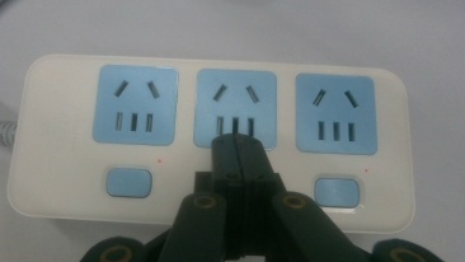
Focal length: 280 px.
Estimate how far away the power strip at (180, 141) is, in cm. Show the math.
Physical size ≈ 16.6 cm
Edges: (15, 135), (411, 151)
Apparent size = √((411 - 15)² + (151 - 135)²) = 396 px
Distance = focal length × physical size / apparent size = 280 × 16.6 / 396 = 11.7 cm
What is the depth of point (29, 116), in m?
0.12
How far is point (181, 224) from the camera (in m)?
0.06
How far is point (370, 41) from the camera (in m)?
0.15
